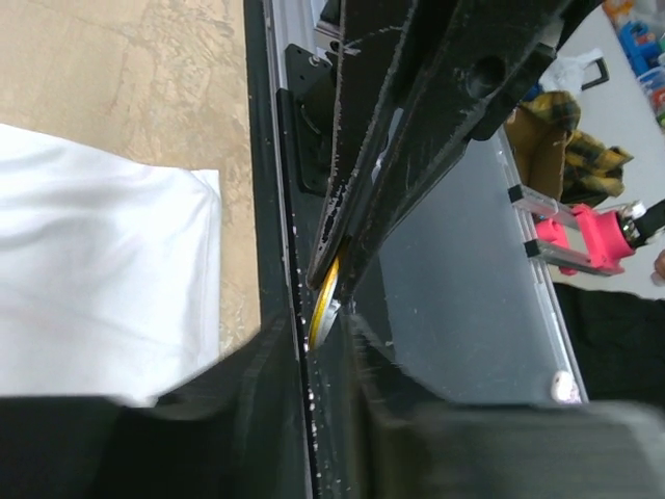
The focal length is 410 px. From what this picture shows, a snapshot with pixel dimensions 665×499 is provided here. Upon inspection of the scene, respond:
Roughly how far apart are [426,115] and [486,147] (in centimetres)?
76.4

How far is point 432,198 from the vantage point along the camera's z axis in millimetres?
586

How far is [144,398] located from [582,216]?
97.7cm

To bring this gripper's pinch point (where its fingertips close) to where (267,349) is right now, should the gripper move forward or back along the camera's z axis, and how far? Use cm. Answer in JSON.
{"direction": "back", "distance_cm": 4.6}

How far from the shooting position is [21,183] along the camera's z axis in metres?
0.257

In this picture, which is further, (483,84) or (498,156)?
(498,156)

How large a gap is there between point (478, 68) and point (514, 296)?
0.622 meters

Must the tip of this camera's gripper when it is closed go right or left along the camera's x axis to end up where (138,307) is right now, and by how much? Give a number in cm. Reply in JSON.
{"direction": "left", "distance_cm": 13.1}

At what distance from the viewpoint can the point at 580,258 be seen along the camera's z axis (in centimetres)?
85.8

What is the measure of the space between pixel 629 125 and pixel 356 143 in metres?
2.554

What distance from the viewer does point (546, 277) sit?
0.757 meters

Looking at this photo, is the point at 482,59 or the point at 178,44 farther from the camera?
the point at 178,44

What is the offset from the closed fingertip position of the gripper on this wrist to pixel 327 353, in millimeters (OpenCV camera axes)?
(-2, 68, 224)

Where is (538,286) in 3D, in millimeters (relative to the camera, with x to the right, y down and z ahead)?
(359, 60, 724)

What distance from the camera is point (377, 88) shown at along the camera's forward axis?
0.335 feet

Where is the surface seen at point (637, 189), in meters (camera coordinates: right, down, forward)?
(1.481, -0.313, 1.987)

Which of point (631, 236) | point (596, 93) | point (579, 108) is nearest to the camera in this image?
point (631, 236)

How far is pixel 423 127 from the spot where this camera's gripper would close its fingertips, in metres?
0.078

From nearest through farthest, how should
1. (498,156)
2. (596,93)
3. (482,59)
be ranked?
(482,59) < (498,156) < (596,93)

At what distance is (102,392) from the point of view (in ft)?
0.815

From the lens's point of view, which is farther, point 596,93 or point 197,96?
point 596,93

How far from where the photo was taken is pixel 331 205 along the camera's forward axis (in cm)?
12.0

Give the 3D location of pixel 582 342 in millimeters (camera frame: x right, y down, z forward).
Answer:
(561, 207, 925)

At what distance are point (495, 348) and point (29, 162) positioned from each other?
546 mm

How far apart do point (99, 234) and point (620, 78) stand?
8.775ft

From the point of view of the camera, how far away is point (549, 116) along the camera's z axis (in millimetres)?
1104

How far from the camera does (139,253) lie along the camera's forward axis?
0.292m
